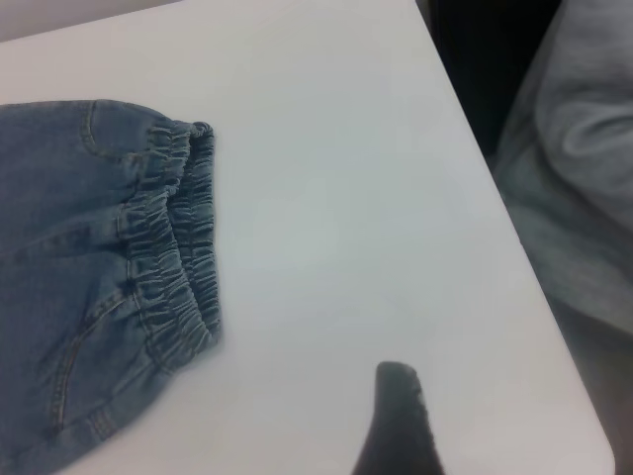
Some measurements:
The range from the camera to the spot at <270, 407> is 16.5 inches.
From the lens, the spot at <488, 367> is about 16.4 inches away.
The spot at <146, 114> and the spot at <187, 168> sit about 2.6 inches from each other.
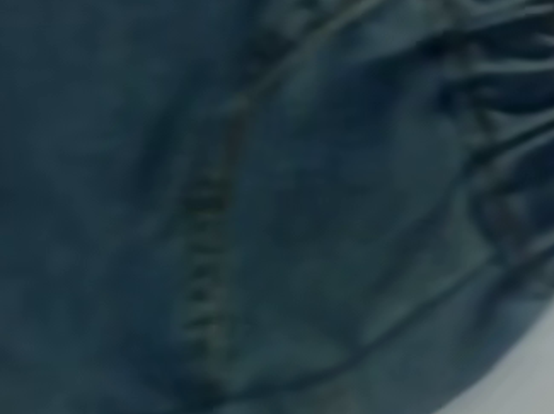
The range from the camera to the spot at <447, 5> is 8.5 inches.
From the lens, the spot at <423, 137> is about 8.7 inches away.
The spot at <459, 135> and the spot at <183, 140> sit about 2.8 inches from each other.
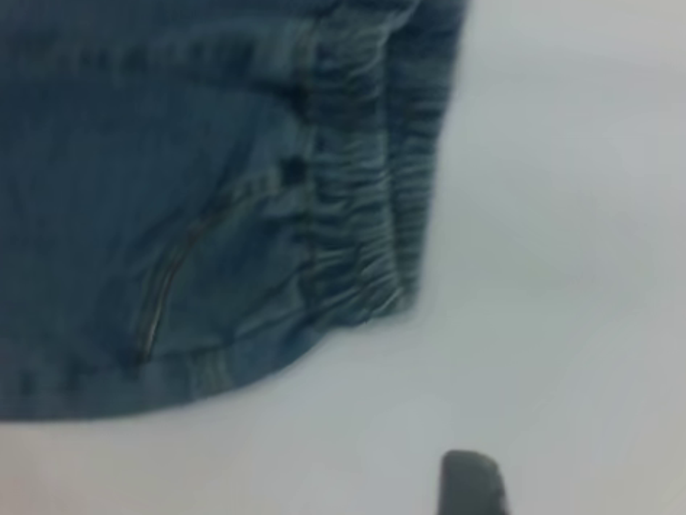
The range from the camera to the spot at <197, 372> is 15.5 inches.
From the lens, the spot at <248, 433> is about 15.4 inches away.
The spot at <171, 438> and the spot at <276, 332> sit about 2.6 inches from each other.
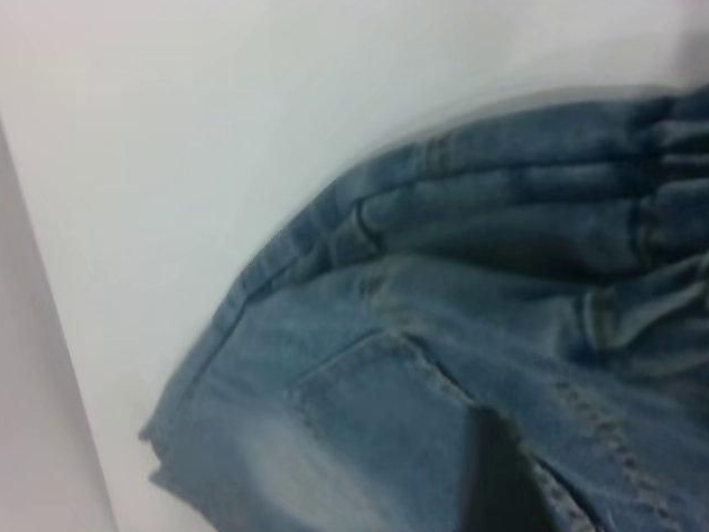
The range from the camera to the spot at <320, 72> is 7.7 inches.
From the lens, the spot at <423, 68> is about 6.8 inches away.
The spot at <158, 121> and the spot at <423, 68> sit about 4.9 inches from each other.
